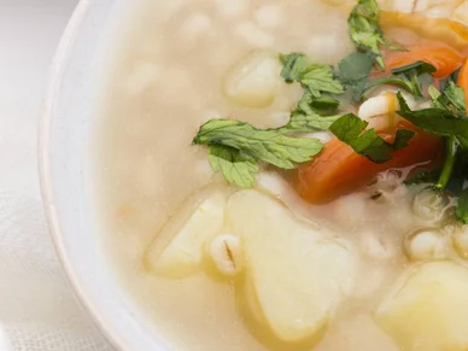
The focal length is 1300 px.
I need the width of the potato chunk located at <287, 270>. In centimetres, please. Answer: 2.1
Depth estimate for the carrot slice located at <358, 167>, please. In centimetres, please. Answer: 23.7
